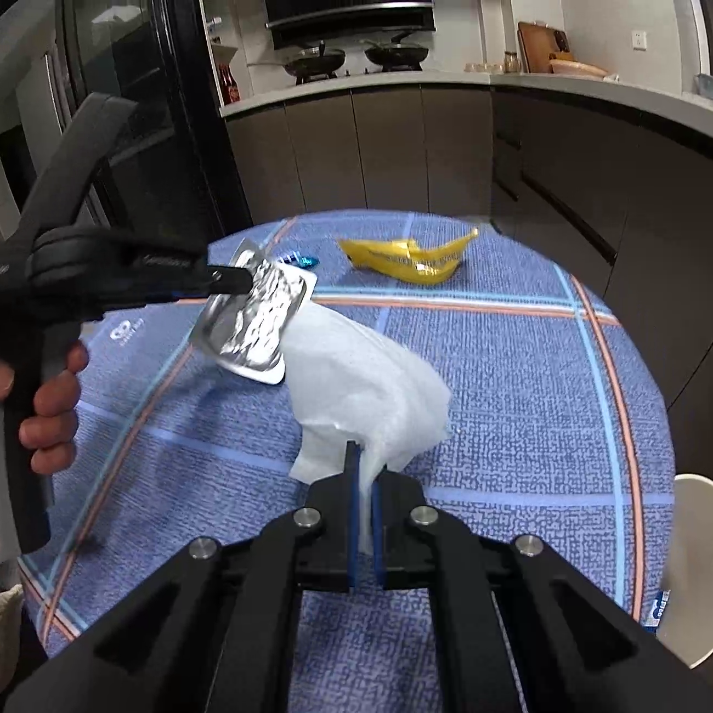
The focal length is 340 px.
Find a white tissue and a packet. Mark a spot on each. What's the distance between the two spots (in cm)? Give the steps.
White tissue: pixel (366, 384), depth ≈ 12.6 cm
Packet: pixel (255, 323), depth ≈ 21.6 cm
Gap in the image plane ≈ 8.1 cm
Depth gap = 21.6 - 12.6 = 9.0 cm
Total distance = sqrt(gap in the image plane^2 + depth gap^2) = sqrt(8.1^2 + 9.0^2) = 12.1 cm
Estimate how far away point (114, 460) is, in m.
0.192
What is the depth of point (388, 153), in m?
1.341
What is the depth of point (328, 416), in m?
0.125
